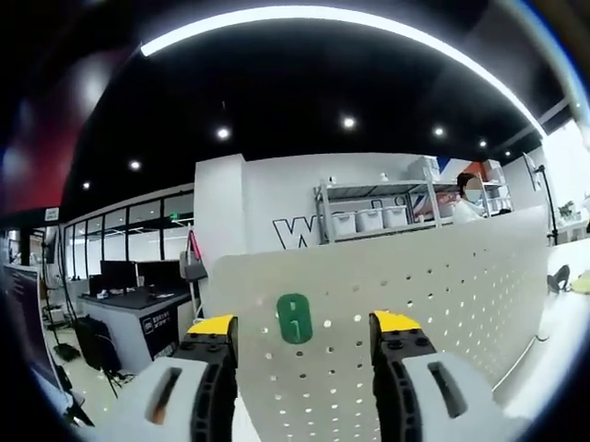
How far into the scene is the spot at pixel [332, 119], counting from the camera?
8 feet.
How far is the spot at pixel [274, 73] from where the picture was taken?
6 feet.
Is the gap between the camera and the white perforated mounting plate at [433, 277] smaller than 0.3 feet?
Nope.
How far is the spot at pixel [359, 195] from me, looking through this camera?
8 feet.
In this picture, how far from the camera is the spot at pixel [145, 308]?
4 feet.
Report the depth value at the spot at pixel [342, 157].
9 feet.
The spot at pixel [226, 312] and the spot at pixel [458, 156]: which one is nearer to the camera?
The spot at pixel [226, 312].
